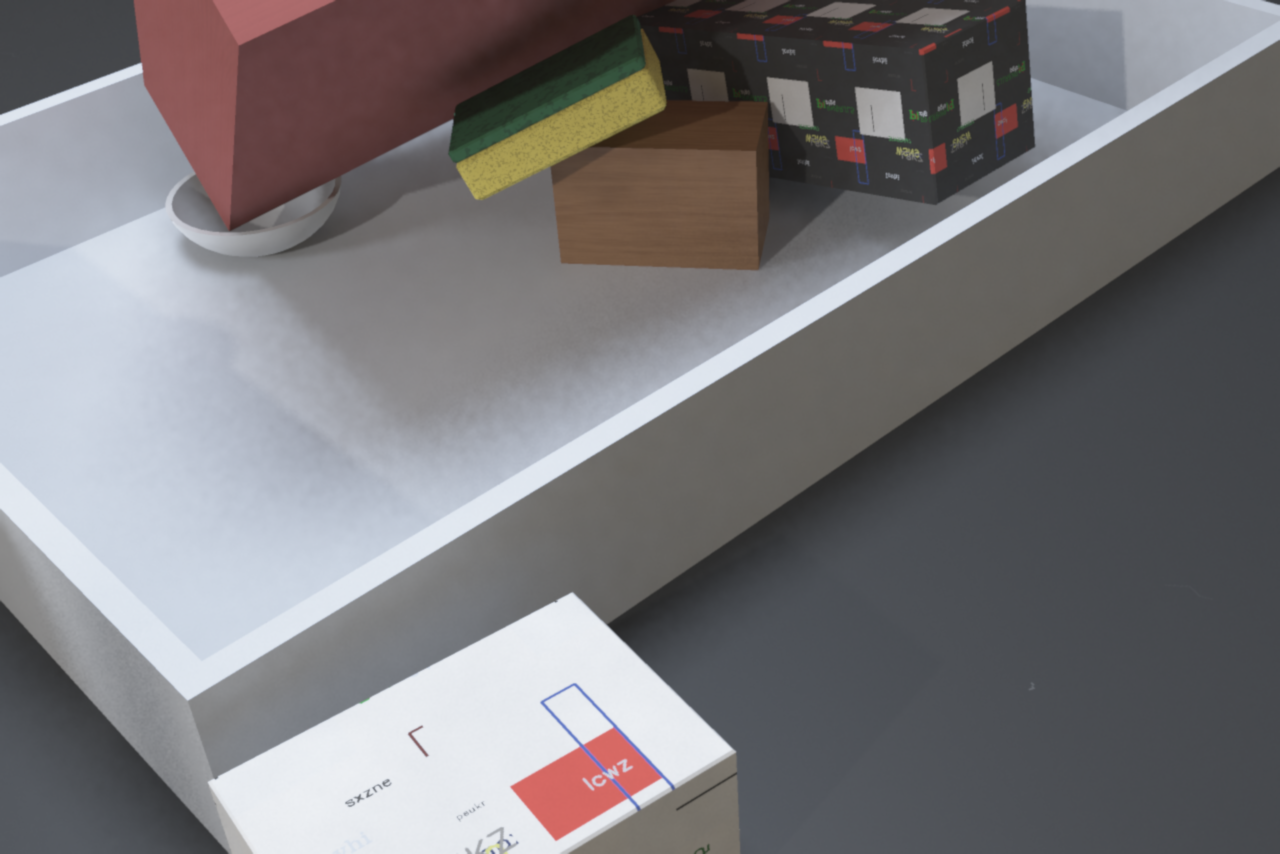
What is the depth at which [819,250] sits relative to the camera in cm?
75.3

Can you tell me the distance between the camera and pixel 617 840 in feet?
1.393

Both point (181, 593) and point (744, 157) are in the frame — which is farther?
point (744, 157)

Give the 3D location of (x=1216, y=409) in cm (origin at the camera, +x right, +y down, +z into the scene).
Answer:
(23.0, -0.7, 64.3)

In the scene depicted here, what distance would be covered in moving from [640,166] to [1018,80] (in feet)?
0.569

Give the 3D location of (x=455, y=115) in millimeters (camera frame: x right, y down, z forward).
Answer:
(-84, -141, 731)

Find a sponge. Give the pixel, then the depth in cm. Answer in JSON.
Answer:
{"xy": [556, 108], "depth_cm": 68.5}

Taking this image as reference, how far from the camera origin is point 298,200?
0.811 m

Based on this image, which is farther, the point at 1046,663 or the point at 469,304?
the point at 469,304

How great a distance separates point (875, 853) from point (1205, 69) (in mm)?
411

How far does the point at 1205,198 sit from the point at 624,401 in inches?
11.76

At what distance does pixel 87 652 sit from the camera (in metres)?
0.522

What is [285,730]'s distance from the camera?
47.9cm

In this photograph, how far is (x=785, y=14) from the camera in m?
0.760

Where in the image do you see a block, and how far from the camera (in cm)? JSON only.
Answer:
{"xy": [670, 191], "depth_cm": 72.5}

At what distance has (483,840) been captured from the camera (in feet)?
1.372

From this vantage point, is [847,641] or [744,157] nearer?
[847,641]

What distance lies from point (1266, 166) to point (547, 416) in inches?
15.06

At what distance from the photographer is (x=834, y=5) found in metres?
0.759
